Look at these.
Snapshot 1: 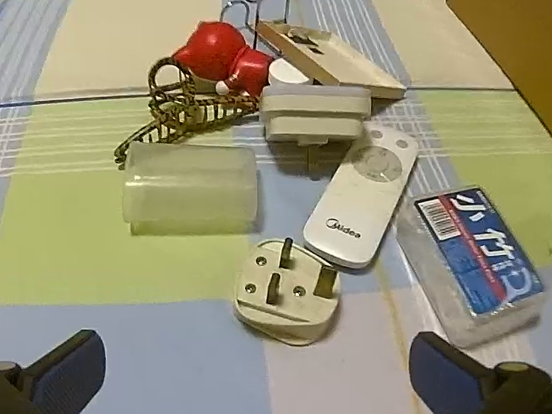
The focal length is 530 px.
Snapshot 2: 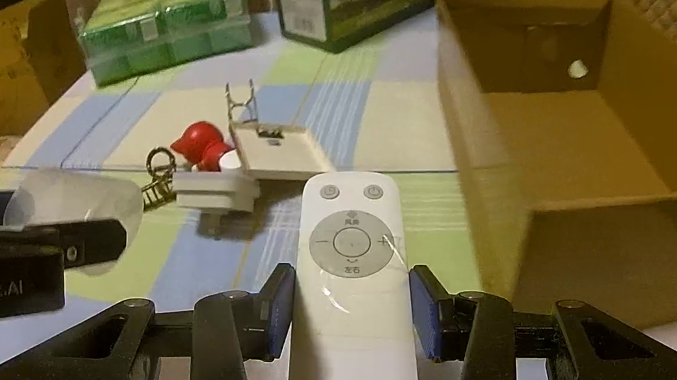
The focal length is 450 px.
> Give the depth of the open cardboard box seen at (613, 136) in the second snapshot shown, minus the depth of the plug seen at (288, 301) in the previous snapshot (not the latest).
17.8 cm.
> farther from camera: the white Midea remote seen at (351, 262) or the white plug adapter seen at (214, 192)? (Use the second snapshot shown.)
The white plug adapter.
